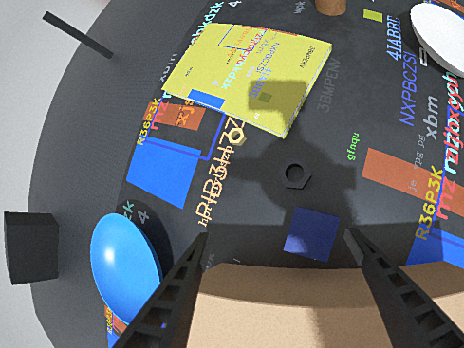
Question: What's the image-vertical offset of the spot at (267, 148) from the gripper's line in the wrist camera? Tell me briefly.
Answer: Around 12mm up, I think.

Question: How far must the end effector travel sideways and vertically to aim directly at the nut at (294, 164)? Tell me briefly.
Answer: It needs 23mm to the right and 4mm up.

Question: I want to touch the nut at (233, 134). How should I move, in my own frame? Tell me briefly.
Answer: It needs 34mm to the left, 24mm up and 136mm forward.

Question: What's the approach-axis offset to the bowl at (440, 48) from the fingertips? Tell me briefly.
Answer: Roughly 126mm.

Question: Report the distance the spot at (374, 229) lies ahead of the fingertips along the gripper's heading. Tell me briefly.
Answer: 58mm from the fingertips.

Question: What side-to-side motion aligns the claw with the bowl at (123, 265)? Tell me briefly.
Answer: 199mm to the left or so.

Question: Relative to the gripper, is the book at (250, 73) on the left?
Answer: yes

